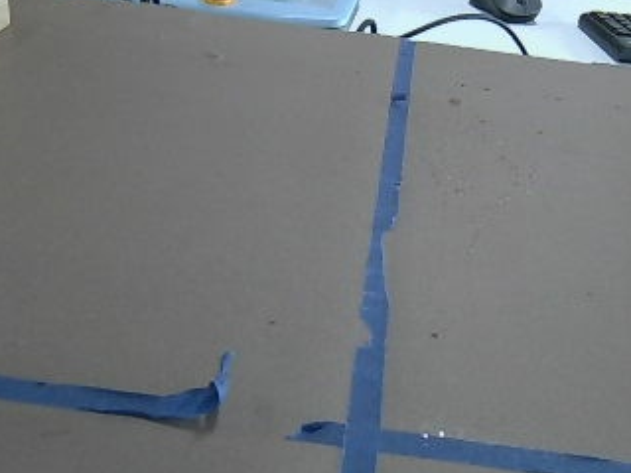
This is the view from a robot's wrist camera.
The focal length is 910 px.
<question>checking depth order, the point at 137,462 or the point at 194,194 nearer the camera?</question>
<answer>point at 137,462</answer>
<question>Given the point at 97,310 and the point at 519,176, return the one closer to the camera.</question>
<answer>point at 97,310</answer>
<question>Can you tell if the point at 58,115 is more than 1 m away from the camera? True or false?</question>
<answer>False.</answer>
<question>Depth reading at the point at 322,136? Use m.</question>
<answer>0.453</answer>
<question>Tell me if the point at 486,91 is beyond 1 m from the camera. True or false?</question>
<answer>False.</answer>
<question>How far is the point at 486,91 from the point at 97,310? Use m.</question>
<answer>0.308</answer>
